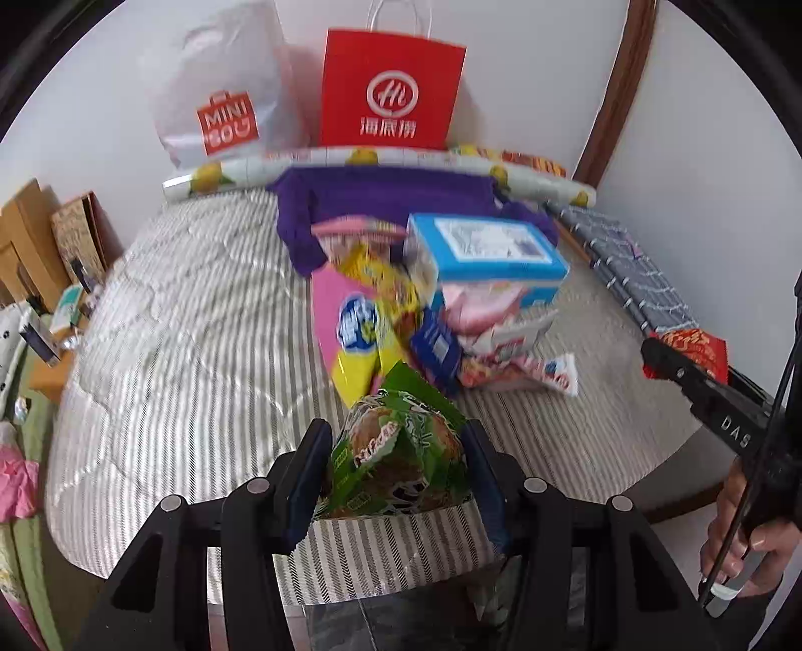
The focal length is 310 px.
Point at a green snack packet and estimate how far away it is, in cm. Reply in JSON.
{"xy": [396, 459], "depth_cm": 8.5}
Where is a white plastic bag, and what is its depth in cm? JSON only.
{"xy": [226, 118], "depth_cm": 31.6}
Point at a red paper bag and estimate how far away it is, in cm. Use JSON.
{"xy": [388, 86], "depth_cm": 36.0}
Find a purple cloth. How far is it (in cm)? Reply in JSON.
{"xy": [313, 195], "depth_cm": 37.9}
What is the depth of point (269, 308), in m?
0.263
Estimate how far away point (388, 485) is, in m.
0.087
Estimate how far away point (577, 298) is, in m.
0.347
